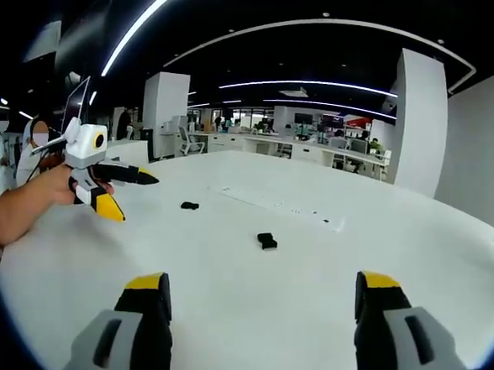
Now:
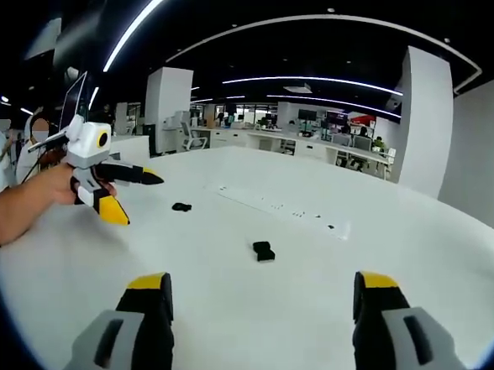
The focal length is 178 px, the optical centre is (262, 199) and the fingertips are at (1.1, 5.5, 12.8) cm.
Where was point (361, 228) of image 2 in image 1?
[355, 223]
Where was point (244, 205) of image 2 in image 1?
[246, 204]
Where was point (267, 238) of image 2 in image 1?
[269, 230]
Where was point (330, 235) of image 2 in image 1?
[325, 228]
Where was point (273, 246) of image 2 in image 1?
[275, 237]
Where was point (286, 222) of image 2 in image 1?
[286, 217]
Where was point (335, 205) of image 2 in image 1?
[332, 204]
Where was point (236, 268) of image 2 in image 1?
[237, 264]
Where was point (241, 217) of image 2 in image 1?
[245, 214]
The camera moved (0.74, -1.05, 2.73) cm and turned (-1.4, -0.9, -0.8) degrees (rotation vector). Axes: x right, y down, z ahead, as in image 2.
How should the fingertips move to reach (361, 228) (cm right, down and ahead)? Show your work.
Same point in image 1: (355, 223)
Lens distortion: too large to triangulate
Estimated depth ≈ 26.3 cm
Right of the camera ≈ 16.7 cm
Down from the camera ≈ 5.0 cm
Offset = (right, down, depth) − fingertips = (16.7, 5.0, 26.3) − (1.1, 5.5, 12.8) = (15.6, -0.5, 13.5) cm
Would the fingertips close on that exact spot? no
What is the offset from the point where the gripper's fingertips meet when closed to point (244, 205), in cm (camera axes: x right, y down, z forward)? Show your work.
Same point in image 1: (246, 204)
Lens distortion: small
With the camera's turn undone = (246, 204) rotated by (1.4, 0.9, 0.8) degrees = (249, 199)
Parallax in y = 199 − 205 = -6 px, too small to triangulate
Estimated depth ≈ 30.3 cm
Right of the camera ≈ -3.2 cm
Down from the camera ≈ 1.2 cm
Offset = (right, down, depth) − fingertips = (-3.2, 1.2, 30.3) − (1.1, 5.5, 12.8) = (-4.3, -4.3, 17.5) cm
Would the fingertips close on that exact spot? no
